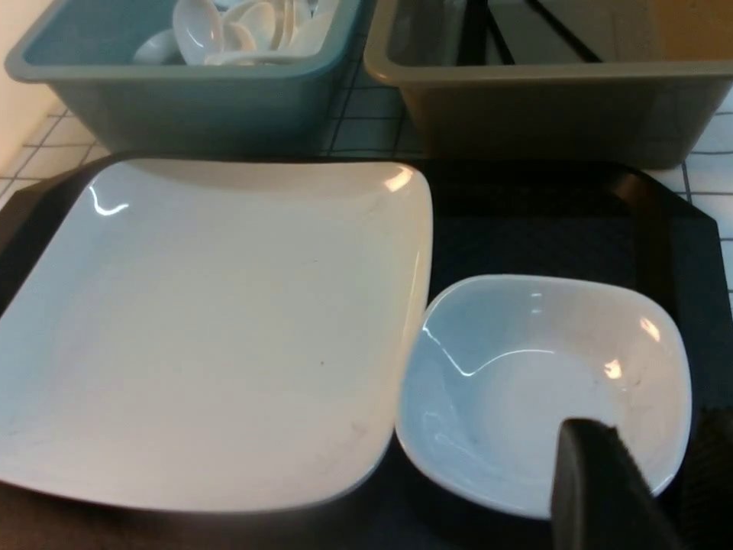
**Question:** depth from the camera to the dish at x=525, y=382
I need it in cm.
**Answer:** 35

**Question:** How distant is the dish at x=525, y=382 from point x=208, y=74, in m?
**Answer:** 0.26

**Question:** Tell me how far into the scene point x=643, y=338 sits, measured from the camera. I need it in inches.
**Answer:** 13

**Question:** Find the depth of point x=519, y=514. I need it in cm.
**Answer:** 28

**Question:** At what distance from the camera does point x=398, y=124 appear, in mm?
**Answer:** 520

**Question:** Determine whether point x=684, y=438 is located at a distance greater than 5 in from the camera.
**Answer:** Yes.

